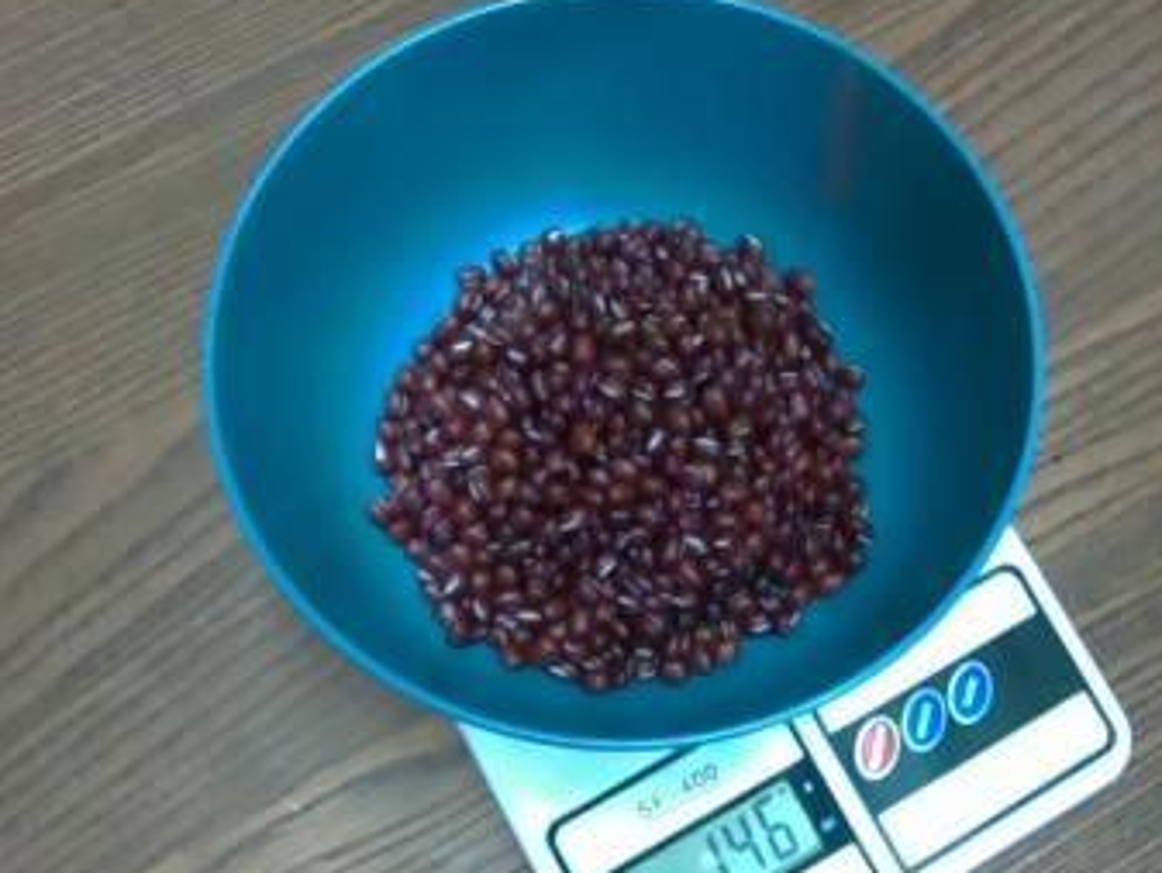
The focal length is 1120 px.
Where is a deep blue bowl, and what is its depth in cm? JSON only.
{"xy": [587, 108], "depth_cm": 27.2}
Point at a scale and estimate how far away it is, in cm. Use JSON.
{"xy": [725, 854], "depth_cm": 28.0}
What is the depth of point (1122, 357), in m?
0.339
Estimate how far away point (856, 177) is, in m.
0.265
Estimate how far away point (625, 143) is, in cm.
28.1
